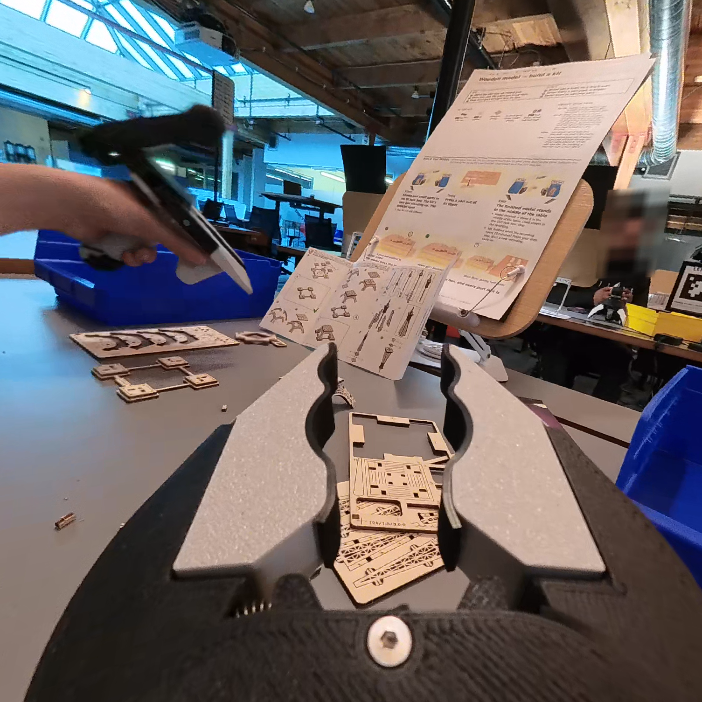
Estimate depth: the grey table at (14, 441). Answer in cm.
Its depth is about 27.5 cm.
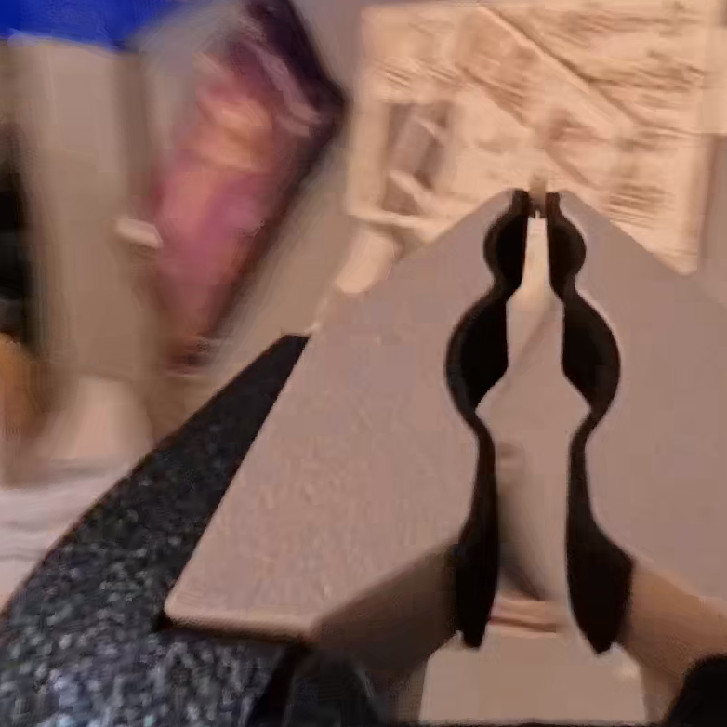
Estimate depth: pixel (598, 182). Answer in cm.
Its depth is about 23.9 cm.
